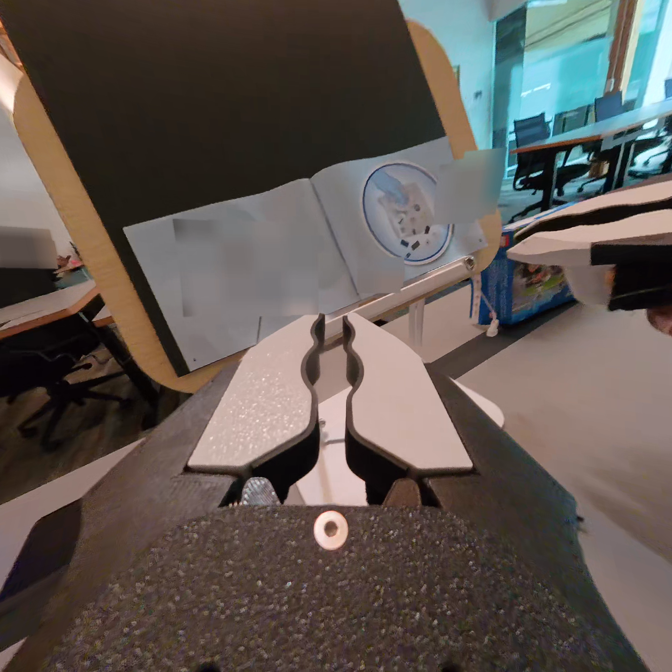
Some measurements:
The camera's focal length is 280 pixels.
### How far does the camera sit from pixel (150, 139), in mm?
188 millimetres

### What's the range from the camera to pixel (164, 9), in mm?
191 millimetres

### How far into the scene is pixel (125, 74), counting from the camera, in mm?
184 millimetres

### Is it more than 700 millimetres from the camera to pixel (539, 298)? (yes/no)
no

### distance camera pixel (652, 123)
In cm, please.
248.0 centimetres

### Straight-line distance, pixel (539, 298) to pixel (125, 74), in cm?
51.8 centimetres

